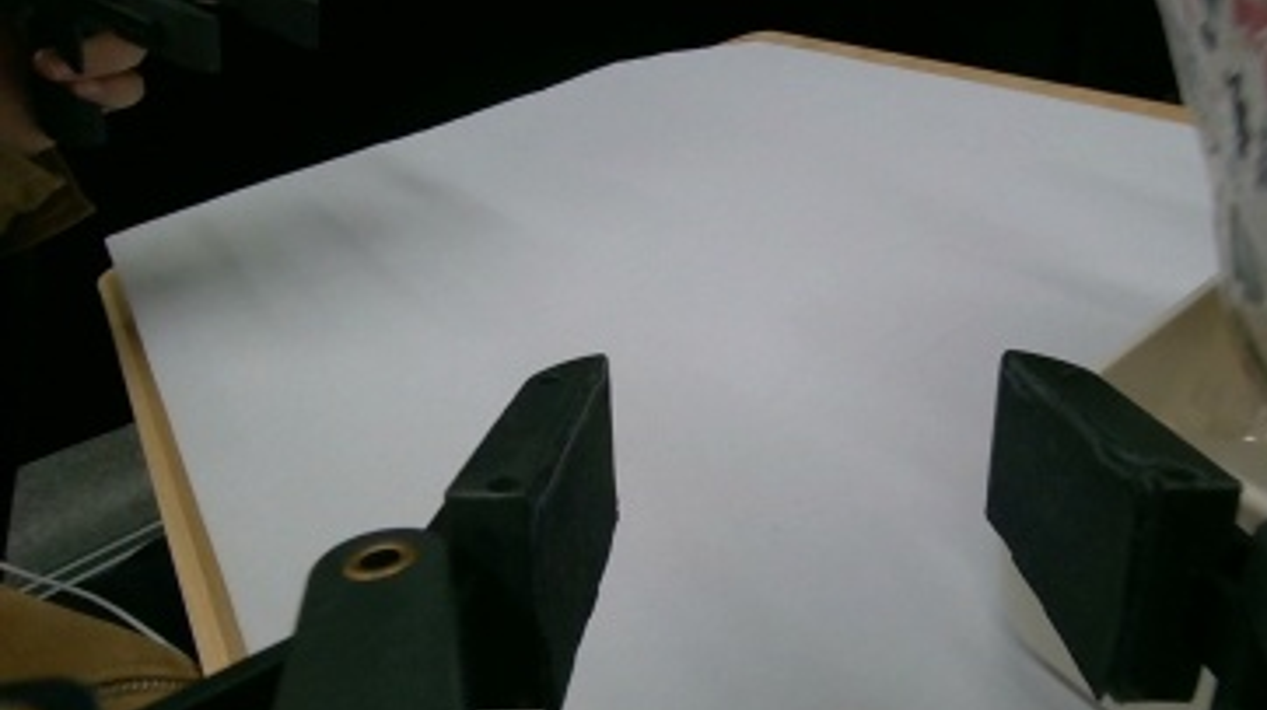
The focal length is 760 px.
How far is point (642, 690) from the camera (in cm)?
19.8
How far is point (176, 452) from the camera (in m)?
0.310
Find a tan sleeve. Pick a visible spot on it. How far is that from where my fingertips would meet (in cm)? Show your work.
Where the fingertips would meet: at (800, 415), depth ≈ 11.2 cm
Tan sleeve: at (43, 204), depth ≈ 39.9 cm
Forward = object depth - fingertip depth = 39.9 - 11.2 = 28.7 cm
Right of the fingertips ≈ -37.7 cm
Down from the fingertips ≈ -9.0 cm
Distance = sqrt(forward^2 + right^2 + down^2) = sqrt(28.7^2 + (-37.7)^2 + (-9.0)^2) = 48.2 cm
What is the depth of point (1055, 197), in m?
0.382
